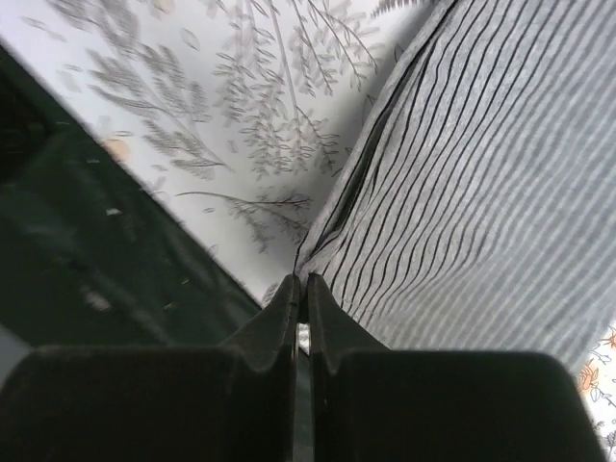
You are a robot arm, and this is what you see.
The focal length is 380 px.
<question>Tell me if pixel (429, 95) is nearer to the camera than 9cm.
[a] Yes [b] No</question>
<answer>[b]</answer>
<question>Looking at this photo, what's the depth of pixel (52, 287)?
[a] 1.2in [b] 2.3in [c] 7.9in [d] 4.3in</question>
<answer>[c]</answer>
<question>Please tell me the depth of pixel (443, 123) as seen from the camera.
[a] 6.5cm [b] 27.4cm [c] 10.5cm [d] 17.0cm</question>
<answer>[d]</answer>
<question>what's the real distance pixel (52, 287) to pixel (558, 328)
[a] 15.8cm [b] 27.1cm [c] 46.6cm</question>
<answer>[b]</answer>
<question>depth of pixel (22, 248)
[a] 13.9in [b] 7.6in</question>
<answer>[b]</answer>
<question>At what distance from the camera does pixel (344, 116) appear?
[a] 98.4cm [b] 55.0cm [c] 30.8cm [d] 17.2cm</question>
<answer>[d]</answer>
